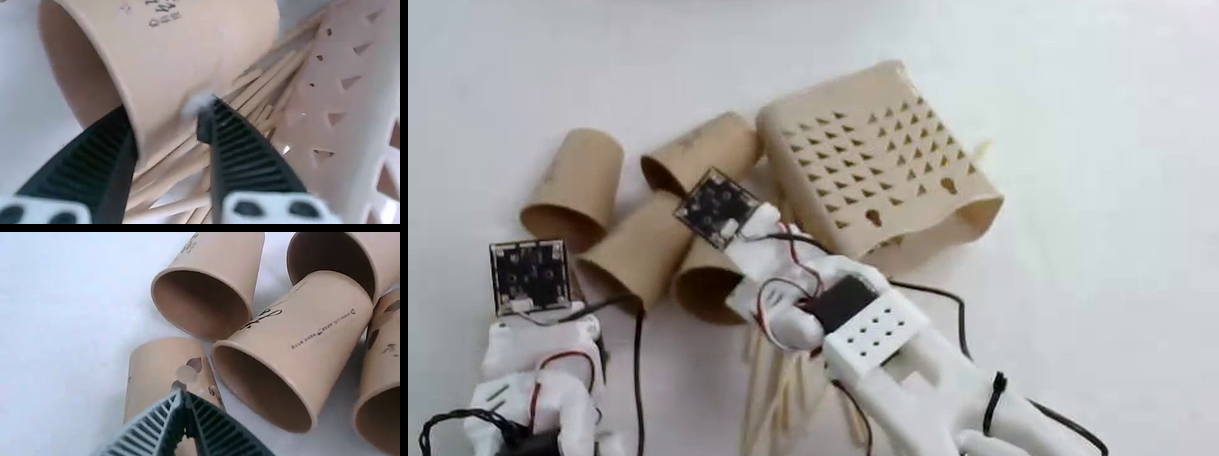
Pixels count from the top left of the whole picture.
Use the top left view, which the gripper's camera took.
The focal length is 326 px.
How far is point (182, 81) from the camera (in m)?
0.111
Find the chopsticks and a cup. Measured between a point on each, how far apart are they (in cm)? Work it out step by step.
Chopsticks: pixel (255, 87), depth ≈ 18.5 cm
Cup: pixel (168, 30), depth ≈ 11.0 cm
Gap across the image ≈ 5.4 cm
Depth gap = 18.5 − 11.0 = 7.5 cm
Straight-line distance = √(gap across the image² + depth gap²) = √(5.4² + 7.5²) = 9.2 cm
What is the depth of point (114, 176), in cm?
9.2
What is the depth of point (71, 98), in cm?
15.8
